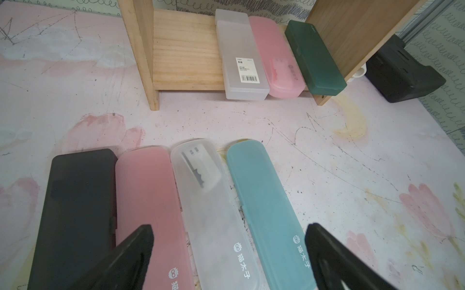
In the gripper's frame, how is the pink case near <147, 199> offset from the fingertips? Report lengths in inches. 4.4 in left, 3.2 in down and 4.0 in forward
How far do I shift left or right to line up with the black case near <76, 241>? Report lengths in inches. 6.8 in left
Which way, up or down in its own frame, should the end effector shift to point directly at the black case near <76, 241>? down
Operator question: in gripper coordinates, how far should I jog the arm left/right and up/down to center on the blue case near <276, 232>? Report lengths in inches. 2.8 in right and 5.4 in down
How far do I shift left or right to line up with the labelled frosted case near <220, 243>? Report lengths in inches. 0.5 in left
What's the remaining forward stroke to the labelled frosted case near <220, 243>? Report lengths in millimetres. 76 mm
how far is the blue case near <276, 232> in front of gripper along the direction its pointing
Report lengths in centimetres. 9.8 cm
